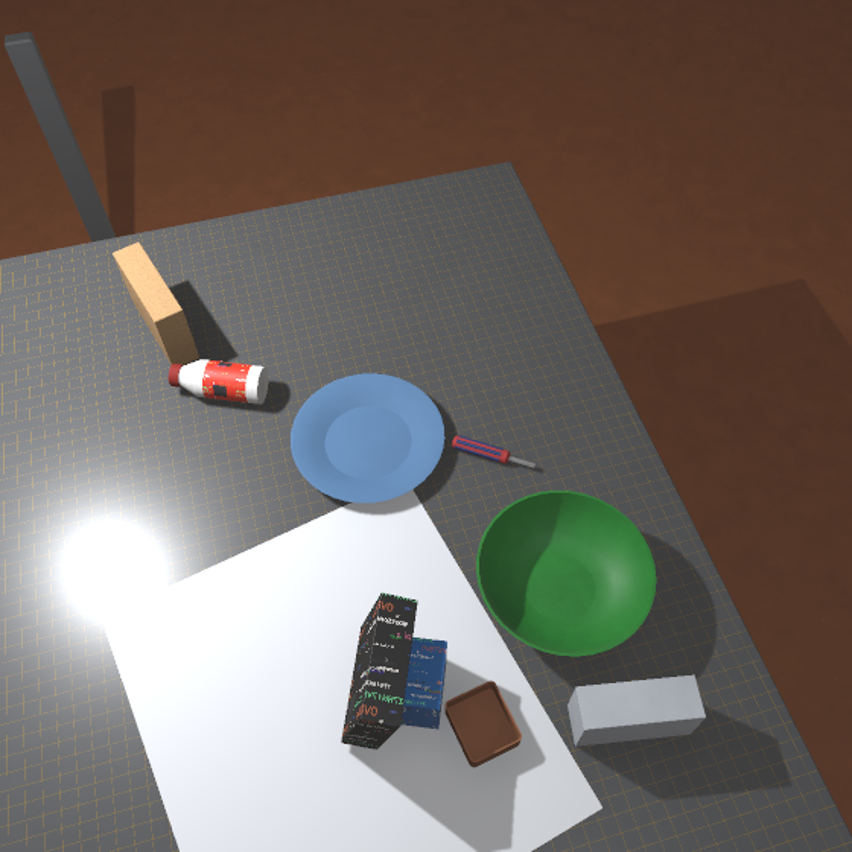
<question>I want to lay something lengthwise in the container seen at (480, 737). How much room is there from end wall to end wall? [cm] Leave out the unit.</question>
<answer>6.3</answer>
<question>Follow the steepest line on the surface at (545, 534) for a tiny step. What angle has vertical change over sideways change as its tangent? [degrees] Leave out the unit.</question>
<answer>35</answer>
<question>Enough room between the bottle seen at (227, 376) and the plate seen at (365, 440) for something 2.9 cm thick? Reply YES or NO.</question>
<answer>YES</answer>
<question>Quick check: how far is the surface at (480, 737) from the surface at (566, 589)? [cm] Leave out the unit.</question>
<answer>19.2</answer>
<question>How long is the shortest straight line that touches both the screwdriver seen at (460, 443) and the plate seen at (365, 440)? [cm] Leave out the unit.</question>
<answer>1.2</answer>
